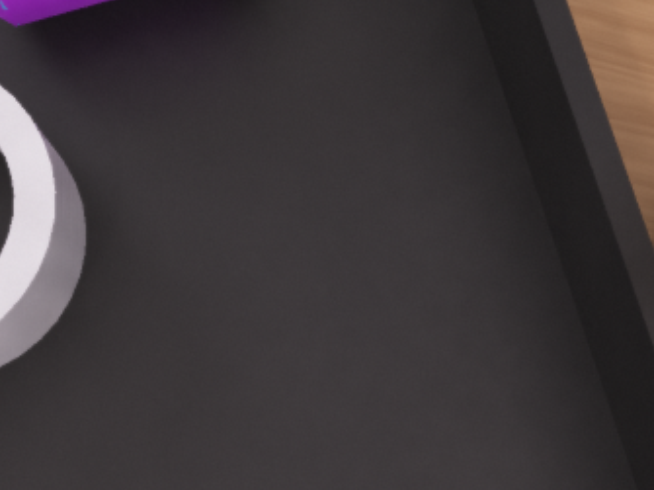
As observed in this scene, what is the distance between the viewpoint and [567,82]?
0.363 m

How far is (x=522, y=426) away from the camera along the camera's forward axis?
41.1cm

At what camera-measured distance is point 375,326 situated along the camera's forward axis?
1.375ft

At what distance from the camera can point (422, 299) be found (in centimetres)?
42.1

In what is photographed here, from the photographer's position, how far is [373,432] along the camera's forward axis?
41.1 centimetres

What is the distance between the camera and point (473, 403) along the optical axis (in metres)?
0.413
